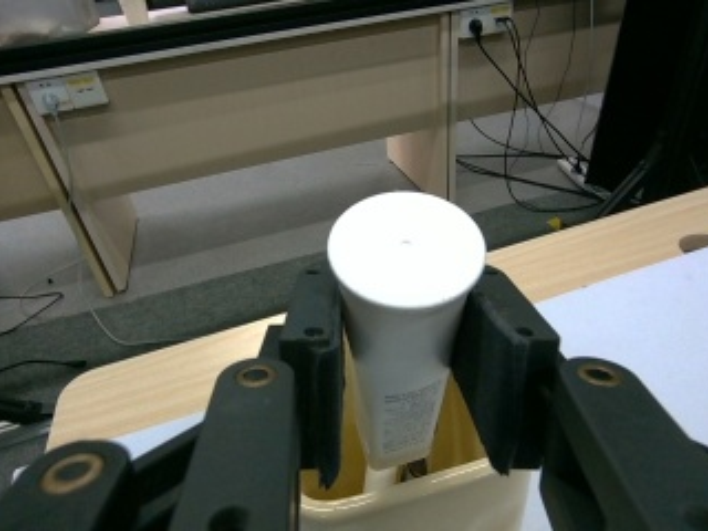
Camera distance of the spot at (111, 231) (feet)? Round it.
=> 6 ft.
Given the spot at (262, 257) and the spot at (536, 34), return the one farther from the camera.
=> The spot at (262, 257).
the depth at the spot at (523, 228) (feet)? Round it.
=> 5 ft.
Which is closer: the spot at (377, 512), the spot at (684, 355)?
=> The spot at (377, 512).
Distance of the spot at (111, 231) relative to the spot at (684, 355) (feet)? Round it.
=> 6 ft.
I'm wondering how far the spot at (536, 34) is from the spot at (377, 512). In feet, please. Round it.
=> 6 ft.
